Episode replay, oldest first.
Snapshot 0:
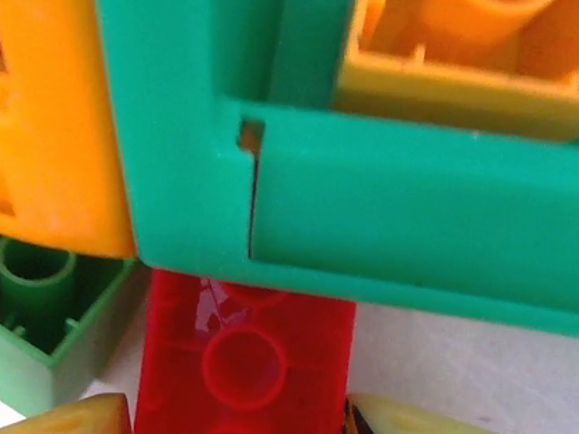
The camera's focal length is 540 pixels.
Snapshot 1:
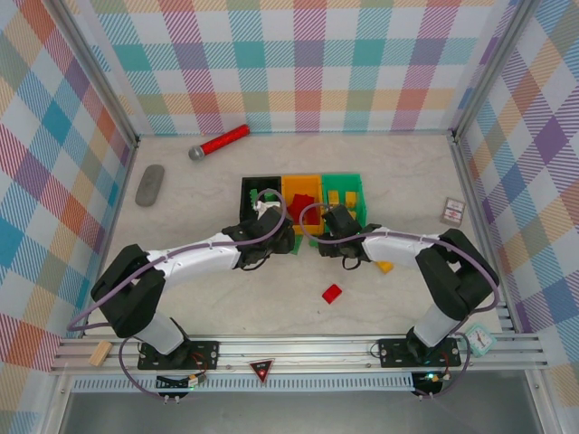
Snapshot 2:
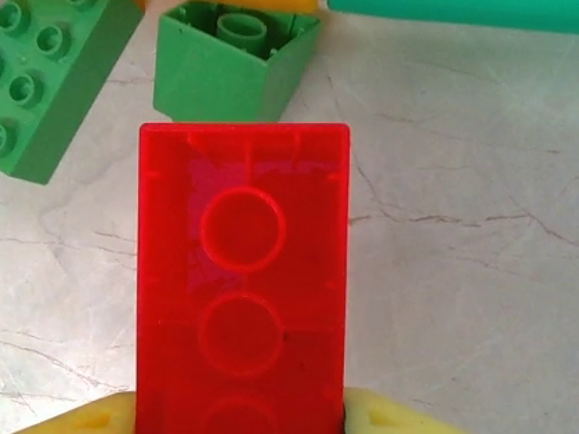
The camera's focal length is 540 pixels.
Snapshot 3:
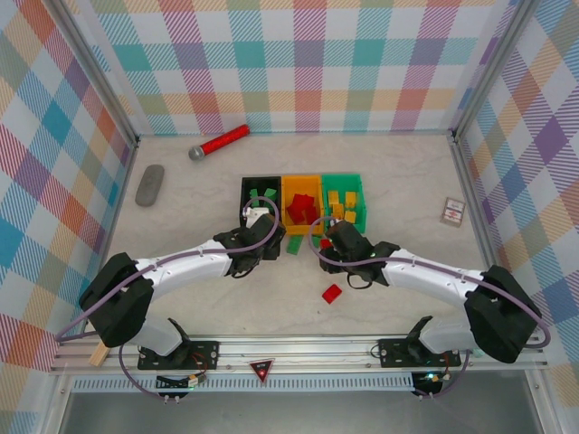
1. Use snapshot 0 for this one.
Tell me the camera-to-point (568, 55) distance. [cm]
Around 7.0 centimeters.
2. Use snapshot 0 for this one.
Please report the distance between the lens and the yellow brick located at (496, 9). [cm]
Around 6.2 centimeters.
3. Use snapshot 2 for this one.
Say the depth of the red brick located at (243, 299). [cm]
Around 8.1 centimeters.
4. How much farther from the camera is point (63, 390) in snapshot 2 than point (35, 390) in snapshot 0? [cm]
7.7 centimeters.
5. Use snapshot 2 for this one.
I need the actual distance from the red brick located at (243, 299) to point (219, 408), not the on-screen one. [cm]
Around 1.7 centimeters.
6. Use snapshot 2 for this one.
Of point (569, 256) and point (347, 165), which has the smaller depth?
Point (347, 165).
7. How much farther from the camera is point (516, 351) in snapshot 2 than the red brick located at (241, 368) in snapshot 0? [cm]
6.1 centimeters.
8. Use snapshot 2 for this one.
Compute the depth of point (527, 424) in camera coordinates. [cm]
Around 14.2 centimeters.
